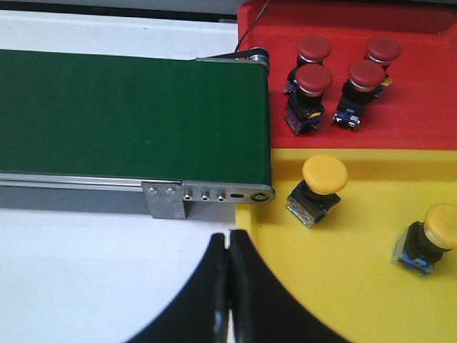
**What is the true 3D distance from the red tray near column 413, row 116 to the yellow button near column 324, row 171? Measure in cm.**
21.3 centimetres

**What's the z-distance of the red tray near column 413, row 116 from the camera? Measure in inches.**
17.1 inches

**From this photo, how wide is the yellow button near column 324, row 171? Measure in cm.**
3.6 centimetres

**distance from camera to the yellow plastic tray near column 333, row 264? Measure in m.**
0.328 metres

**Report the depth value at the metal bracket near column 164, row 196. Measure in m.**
0.311 metres

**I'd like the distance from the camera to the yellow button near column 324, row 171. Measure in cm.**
29.4 centimetres

